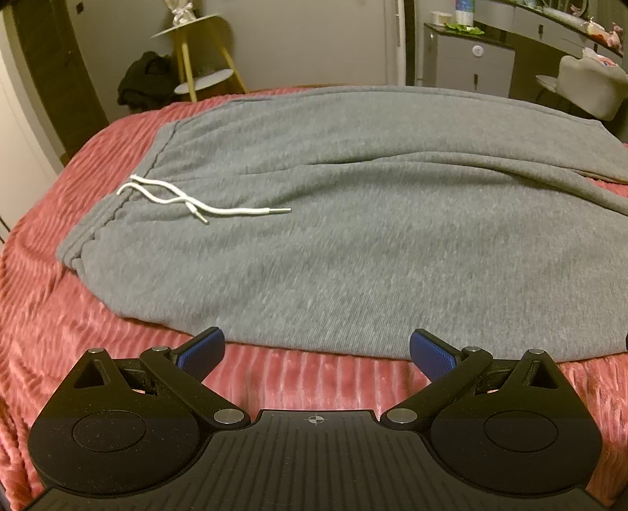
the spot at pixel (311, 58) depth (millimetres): 1569
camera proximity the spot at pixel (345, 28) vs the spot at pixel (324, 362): spot at pixel (324, 362)
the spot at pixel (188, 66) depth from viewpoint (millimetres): 1230
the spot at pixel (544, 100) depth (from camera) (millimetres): 1093
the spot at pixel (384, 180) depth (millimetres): 295
